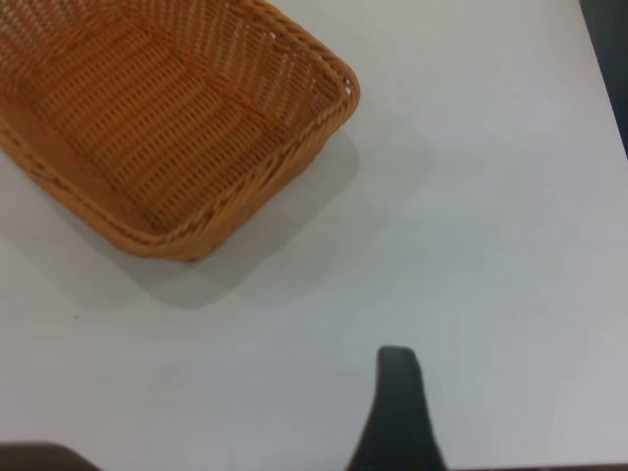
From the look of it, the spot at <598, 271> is 0.462 m from the camera.
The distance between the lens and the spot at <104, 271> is 0.447 m.
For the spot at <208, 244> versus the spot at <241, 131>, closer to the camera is the spot at <208, 244>.
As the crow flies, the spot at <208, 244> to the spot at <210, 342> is 0.070 m.
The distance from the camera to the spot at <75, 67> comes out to 0.508 m.
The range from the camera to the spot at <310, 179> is 0.487 m.
